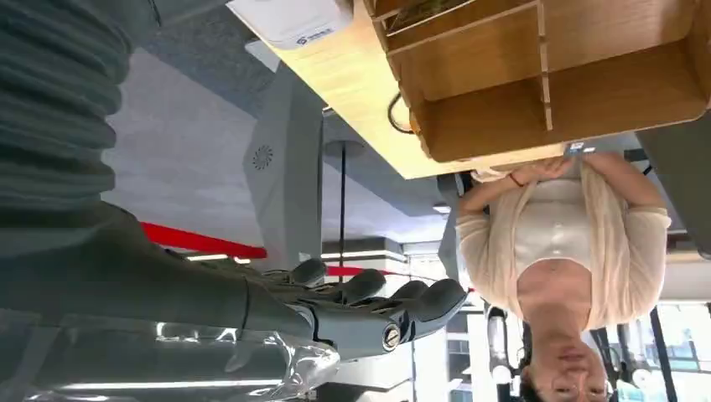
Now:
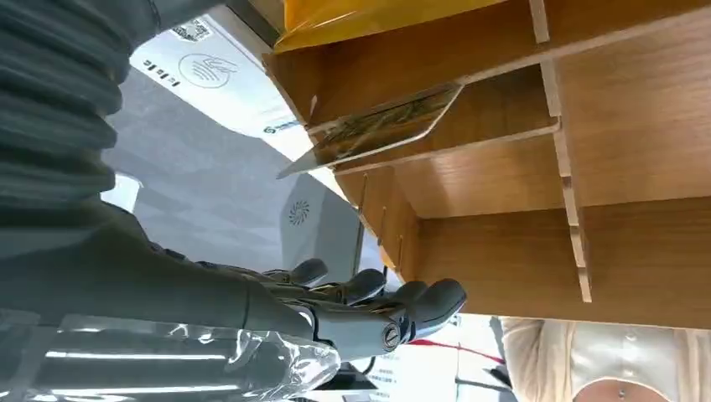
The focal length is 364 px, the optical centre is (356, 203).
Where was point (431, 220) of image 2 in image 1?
[435, 101]
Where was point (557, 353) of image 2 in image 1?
[504, 245]
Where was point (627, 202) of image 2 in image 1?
[568, 68]
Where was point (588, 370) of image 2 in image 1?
[527, 256]
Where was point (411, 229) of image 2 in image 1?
[423, 106]
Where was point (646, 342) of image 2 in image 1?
[568, 226]
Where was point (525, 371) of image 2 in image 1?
[479, 266]
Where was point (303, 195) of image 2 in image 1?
[266, 140]
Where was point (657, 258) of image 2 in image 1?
[586, 98]
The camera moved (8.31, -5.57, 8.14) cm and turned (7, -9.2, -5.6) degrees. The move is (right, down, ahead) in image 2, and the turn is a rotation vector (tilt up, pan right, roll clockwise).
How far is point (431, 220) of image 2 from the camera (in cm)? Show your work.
Same point in image 1: (435, 101)
Lens distortion: small
With the camera's turn undone = (435, 101) rotated by (-7, 9.2, 5.6) degrees = (504, 155)
Parallax in x = 504 - 431 = 73 px
Pixels from centre = 504 - 356 = 148 px
Depth = (focal length * move right - pixels from centre * move ahead) / parallax = (364 * 8.31 - 148 * 8.14) / 73 = (3024.84 - 1204.72) / 73 = 1820.12 / 73 = 24.9 cm
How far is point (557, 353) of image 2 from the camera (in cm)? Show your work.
Same point in image 1: (504, 245)
Lens distortion: small
With the camera's turn undone = (504, 245) rotated by (-7, 9.2, 5.6) degrees = (575, 316)
Parallax in y = 316 - 353 = -37 px
Pixels from centre = 316 - 203 = 113 px
Depth = (focal length * move down - pixels from centre * move ahead) / parallax = (364 * (-5.57) - 113 * 8.14) / (-37) = (-2027.48 - 919.82) / (-37) = -2947.3 / (-37) = 79.7 cm
